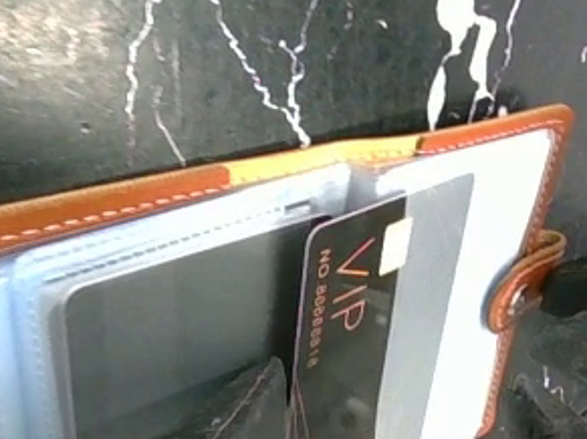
Report the depth value at the spot at pixel (134,111).
The camera is 124 millimetres from the spot at pixel (134,111).
what is distance between the spot at pixel (563,192) and the spot at pixel (196,234)
About 133 millimetres.
Estimate how far from the lens the spot at pixel (190,393) is.
I'd say 140 millimetres.
Given the spot at pixel (200,73) and the spot at pixel (563,192), return the one farther from the camera.
Farther: the spot at pixel (563,192)
What's the camera depth reading for the spot at pixel (196,234)?
Depth: 130 millimetres.
Need depth of the spot at pixel (400,27) from the camera.
The camera is 154 millimetres from the spot at pixel (400,27).
